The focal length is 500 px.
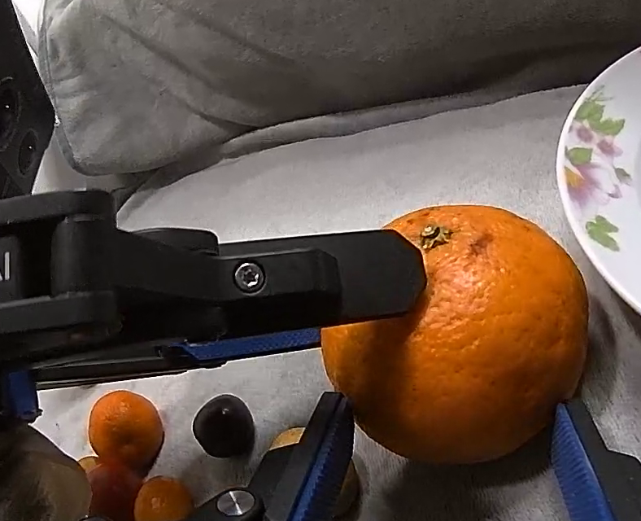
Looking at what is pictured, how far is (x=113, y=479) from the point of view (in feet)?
0.606

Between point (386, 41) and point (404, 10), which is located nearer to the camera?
point (404, 10)

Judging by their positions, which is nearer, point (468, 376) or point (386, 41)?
point (468, 376)

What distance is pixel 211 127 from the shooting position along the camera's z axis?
0.387 meters

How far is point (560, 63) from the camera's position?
0.732ft

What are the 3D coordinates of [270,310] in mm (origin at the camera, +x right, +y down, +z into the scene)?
(-10, 9, 94)

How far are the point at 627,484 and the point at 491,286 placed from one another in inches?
2.05

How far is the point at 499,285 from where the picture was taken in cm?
10.5

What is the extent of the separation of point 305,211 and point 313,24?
0.352 ft

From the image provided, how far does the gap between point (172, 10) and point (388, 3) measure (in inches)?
6.25

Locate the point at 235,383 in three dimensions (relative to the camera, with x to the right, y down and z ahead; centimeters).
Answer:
(-3.9, 5.2, 21.3)

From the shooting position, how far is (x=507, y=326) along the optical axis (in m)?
0.101

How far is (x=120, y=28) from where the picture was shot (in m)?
0.348

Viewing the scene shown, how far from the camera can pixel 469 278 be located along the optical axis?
107 millimetres

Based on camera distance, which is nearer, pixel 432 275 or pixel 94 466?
pixel 432 275

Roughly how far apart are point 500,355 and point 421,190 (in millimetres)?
138

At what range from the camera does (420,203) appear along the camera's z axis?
0.222m

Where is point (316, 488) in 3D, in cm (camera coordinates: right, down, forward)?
(-0.2, 4.1, 8.6)

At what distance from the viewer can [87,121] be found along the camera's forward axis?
40.5cm

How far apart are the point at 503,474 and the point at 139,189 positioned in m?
0.419

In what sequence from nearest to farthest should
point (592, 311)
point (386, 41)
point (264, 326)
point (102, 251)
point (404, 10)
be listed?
1. point (102, 251)
2. point (264, 326)
3. point (592, 311)
4. point (404, 10)
5. point (386, 41)

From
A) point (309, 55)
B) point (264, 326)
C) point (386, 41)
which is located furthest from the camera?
point (309, 55)

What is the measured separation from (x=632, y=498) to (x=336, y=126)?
290 millimetres
